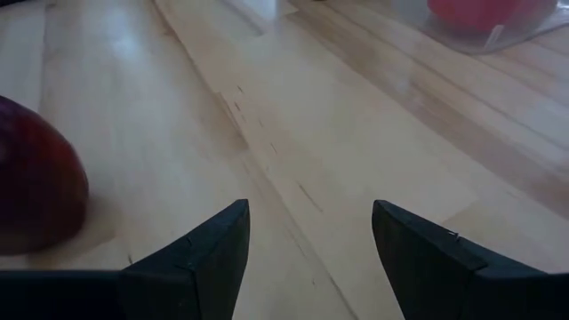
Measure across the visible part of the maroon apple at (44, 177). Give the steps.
Actual size ≈ 6.9 cm
Endpoints: (44, 120), (44, 247)
Size in the image = 247 - 120 = 127 px
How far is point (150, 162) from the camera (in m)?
0.198
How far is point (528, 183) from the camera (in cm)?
16.0
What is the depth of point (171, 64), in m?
0.279
